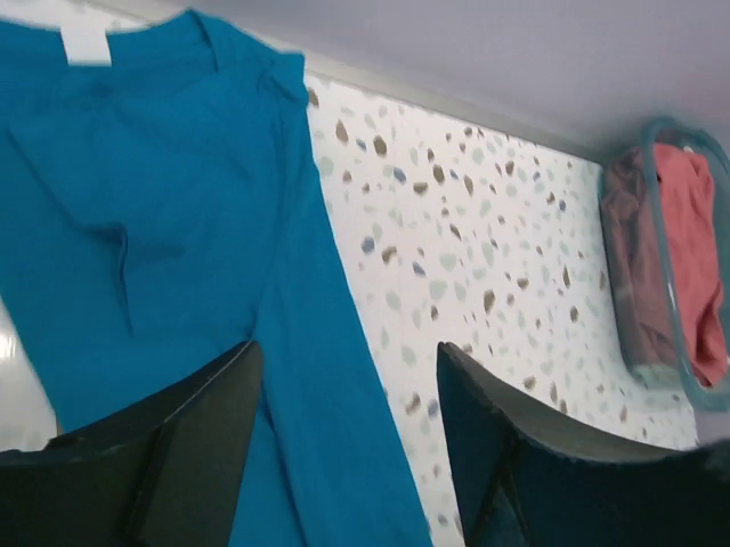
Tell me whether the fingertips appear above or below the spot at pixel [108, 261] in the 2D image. The fingertips appear below the spot at pixel [108, 261] in the 2D image.
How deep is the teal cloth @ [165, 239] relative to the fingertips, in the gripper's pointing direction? About 13.0 centimetres along the axis.
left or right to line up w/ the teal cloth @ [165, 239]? left
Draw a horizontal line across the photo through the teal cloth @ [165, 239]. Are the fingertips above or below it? The fingertips appear below the teal cloth @ [165, 239] in the photo.
